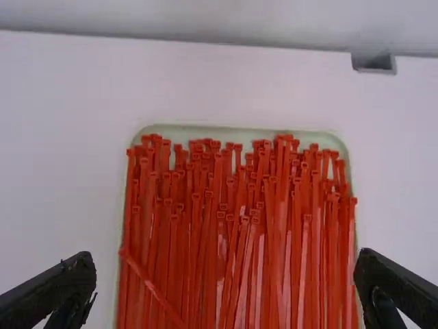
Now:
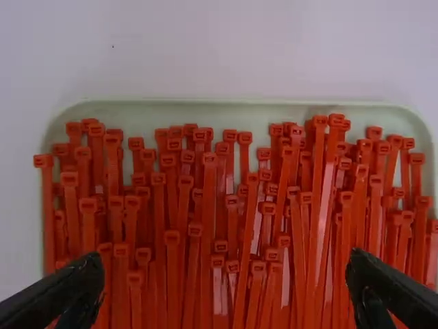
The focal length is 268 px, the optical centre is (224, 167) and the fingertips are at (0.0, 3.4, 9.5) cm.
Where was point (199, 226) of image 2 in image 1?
[211, 191]
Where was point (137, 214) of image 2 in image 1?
[178, 182]
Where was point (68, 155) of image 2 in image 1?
[143, 150]
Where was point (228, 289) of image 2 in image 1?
[227, 231]
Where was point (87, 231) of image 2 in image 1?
[151, 189]
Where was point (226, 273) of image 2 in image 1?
[225, 221]
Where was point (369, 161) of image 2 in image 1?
[310, 161]
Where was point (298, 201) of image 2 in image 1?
[268, 181]
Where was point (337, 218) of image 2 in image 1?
[292, 193]
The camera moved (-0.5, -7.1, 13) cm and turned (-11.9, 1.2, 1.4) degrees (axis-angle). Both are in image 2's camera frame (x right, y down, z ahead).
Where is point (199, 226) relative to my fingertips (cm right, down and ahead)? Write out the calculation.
Same point in image 1: (211, 191)
Lens distortion: small
With the camera's turn undone = (211, 191) rotated by (11.9, -1.2, -1.4) degrees = (205, 136)
Disparity in y = 136 - 226 = -90 px
Pixels from centre = 136 - 167 = -31 px
Depth = (focal length * move down - pixels from centre * move ahead) / disparity = (268 * (-7.1) - (-31) * 13) / (-90) = (-1902.8 - (-403)) / (-90) = -1499.8 / (-90) = 16.7 cm
Right of the camera = (x - centre x) * depth / focal length = (199 - 224) * 16.7 / 268 = -1.6 cm
Down from the camera = (y - centre y) * depth / focal length = (226 - 167) * 16.7 / 268 = 3.7 cm
Offset = (right, down, depth) - fingertips = (-1.6, 3.7, 16.7) - (0.0, 3.4, 9.5) = (-1.6, 0.3, 7.2) cm
Is that point where the fingertips would close? no
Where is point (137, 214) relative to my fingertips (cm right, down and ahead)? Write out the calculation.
Same point in image 1: (178, 182)
Lens distortion: small
With the camera's turn undone = (178, 182) rotated by (11.9, -1.2, -1.4) degrees = (171, 127)
Disparity in y = 127 - 214 = -87 px
Pixels from centre = 127 - 167 = -40 px
Depth = (focal length * move down - pixels from centre * move ahead) / disparity = (268 * (-7.1) - (-40) * 13) / (-87) = (-1902.8 - (-520)) / (-87) = -1382.8 / (-87) = 15.9 cm
Right of the camera = (x - centre x) * depth / focal length = (137 - 224) * 15.9 / 268 = -5.2 cm
Down from the camera = (y - centre y) * depth / focal length = (214 - 167) * 15.9 / 268 = 2.8 cm
Offset = (right, down, depth) - fingertips = (-5.2, 2.8, 15.9) - (0.0, 3.4, 9.5) = (-5.2, -0.6, 6.4) cm
Is that point where the fingertips would close? no
